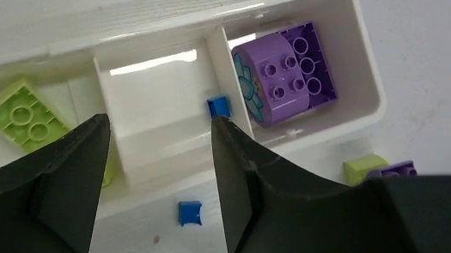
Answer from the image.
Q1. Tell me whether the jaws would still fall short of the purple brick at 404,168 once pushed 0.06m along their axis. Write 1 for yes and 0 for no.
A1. 0

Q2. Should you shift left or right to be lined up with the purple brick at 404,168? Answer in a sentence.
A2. The purple brick at 404,168 is positioned to the gripper's right.

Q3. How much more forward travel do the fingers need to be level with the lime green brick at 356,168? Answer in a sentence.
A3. The approach depth from the fingertips to the lime green brick at 356,168 is about 0.037m.

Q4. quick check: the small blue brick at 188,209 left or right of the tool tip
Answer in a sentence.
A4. Measured against the claw, the small blue brick at 188,209 lies right.

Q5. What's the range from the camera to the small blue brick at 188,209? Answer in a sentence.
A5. The camera's distance to the small blue brick at 188,209 comes out to 0.246m.

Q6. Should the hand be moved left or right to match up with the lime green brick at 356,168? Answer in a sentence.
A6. To center on the lime green brick at 356,168, the arm must translate right.

